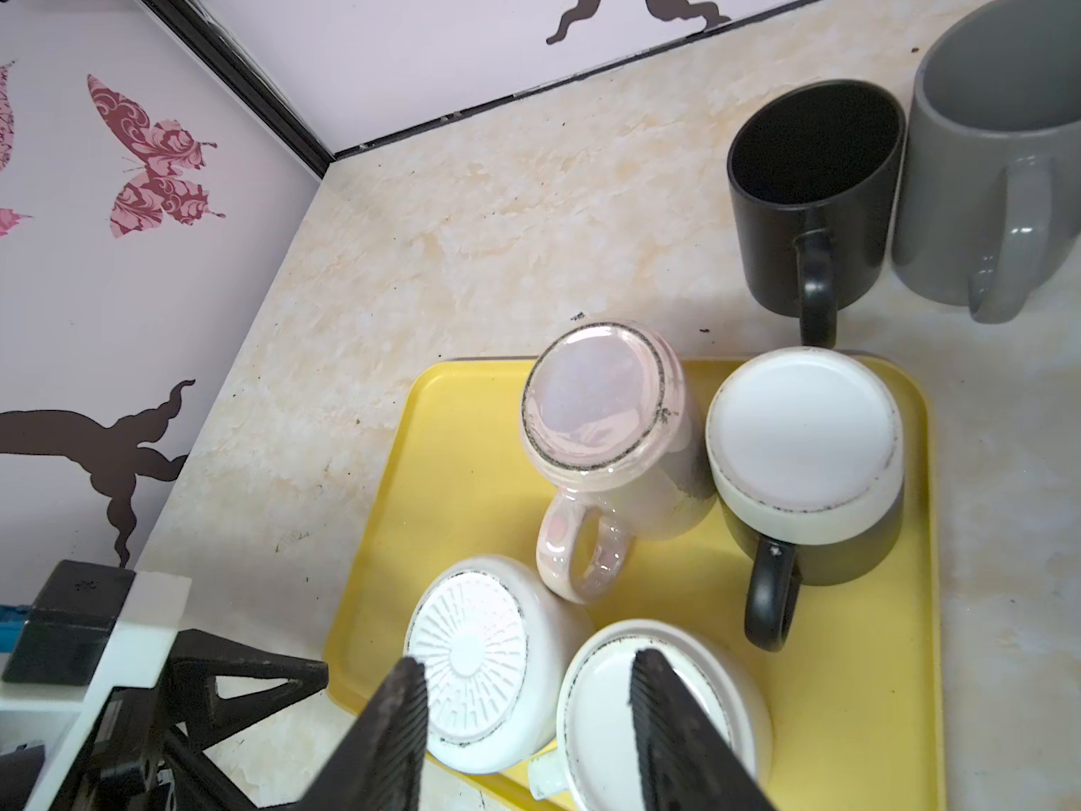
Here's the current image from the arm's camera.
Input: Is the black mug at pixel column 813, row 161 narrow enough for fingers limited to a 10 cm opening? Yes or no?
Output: Yes.
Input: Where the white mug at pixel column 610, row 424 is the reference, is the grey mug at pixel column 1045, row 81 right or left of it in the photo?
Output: Right.
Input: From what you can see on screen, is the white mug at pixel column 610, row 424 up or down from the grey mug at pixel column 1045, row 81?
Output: Down.
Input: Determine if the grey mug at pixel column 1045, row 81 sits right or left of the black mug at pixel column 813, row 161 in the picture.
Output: Right.
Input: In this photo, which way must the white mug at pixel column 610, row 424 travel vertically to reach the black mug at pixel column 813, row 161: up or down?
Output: Up.
